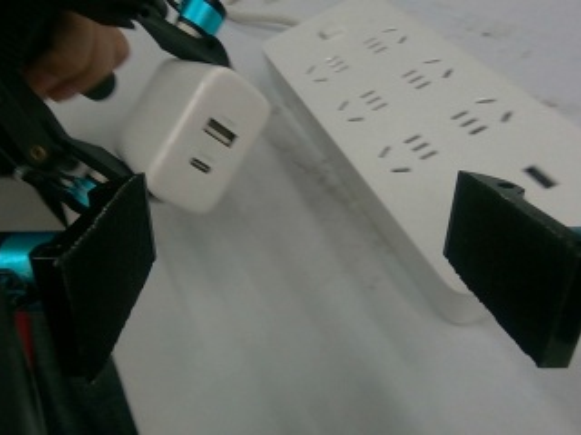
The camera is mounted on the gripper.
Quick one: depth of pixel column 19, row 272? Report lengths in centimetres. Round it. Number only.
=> 7
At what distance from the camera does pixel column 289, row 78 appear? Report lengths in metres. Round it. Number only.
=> 0.23
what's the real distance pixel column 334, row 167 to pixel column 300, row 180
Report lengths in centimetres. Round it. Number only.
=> 2
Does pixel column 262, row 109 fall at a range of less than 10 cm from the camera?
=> No
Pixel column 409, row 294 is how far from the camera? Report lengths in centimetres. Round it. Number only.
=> 17
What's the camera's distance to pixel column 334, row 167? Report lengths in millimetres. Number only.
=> 220
